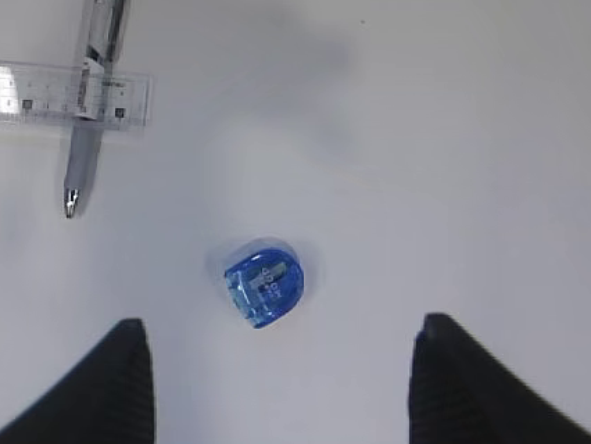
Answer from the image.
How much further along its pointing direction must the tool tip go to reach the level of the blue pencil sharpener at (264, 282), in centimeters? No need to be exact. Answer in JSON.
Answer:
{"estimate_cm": 21}
